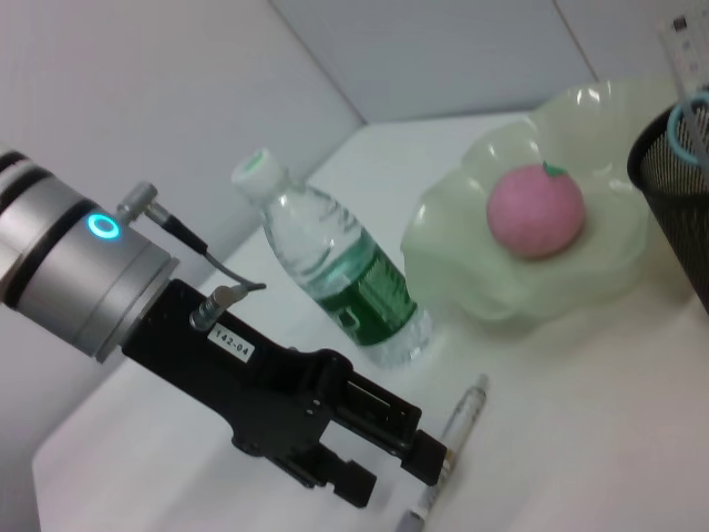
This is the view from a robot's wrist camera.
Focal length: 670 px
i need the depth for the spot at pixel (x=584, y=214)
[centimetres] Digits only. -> 45.0
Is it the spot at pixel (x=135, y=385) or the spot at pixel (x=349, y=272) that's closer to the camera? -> spot at pixel (x=349, y=272)
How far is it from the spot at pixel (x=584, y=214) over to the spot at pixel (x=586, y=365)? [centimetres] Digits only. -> 11.7
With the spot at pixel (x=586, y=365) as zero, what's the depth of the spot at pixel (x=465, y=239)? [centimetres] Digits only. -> 12.4
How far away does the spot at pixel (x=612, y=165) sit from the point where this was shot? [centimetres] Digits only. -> 48.0
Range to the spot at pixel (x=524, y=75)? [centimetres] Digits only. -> 62.5
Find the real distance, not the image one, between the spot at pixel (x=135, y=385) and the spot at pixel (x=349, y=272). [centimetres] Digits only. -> 41.7
